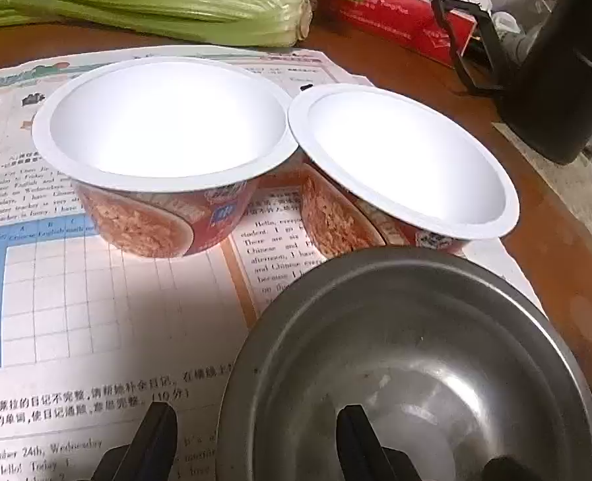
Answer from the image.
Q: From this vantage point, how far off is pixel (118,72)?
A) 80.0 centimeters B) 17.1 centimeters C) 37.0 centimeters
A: B
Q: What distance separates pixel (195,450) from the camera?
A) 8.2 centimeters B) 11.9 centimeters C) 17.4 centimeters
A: B
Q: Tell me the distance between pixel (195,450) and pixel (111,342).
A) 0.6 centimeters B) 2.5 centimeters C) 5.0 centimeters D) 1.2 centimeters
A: C
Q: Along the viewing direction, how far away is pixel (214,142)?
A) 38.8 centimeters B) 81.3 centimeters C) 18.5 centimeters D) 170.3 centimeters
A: C
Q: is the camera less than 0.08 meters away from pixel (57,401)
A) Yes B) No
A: B
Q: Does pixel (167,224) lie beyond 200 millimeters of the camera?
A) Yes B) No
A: B
